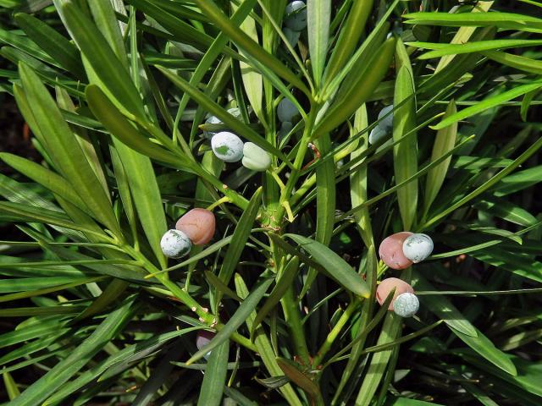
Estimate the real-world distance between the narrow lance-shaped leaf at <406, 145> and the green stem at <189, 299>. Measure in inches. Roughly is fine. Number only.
4

